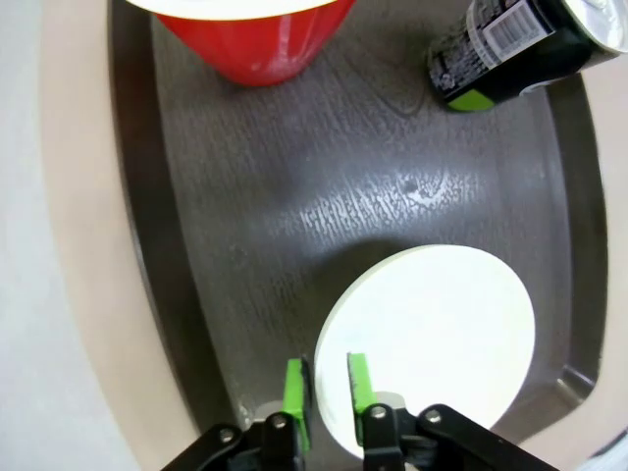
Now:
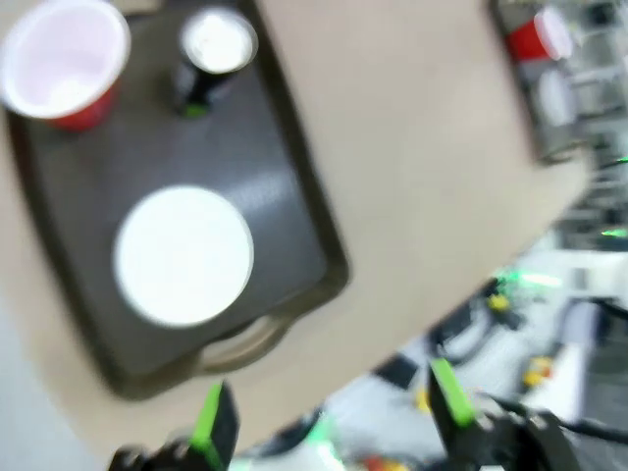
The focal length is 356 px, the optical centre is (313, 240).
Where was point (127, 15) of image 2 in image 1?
out of view
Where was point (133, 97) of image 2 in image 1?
[358, 49]
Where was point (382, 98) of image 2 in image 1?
out of view
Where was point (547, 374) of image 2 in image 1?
out of view
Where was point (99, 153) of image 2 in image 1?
[283, 131]
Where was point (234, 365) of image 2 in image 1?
out of view
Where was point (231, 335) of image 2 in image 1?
hidden
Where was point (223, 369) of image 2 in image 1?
out of view
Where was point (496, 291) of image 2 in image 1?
out of view
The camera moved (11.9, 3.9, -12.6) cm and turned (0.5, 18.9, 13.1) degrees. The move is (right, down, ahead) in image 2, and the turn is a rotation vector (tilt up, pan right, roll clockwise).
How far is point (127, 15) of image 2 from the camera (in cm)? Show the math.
Match in image 1: out of view, so can't triangulate
Depth by eye ≈ 28.6 cm
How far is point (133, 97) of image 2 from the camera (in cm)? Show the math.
Match in image 1: (358, 49)
Lens distortion: too large to triangulate
Depth by eye ≈ 30.2 cm
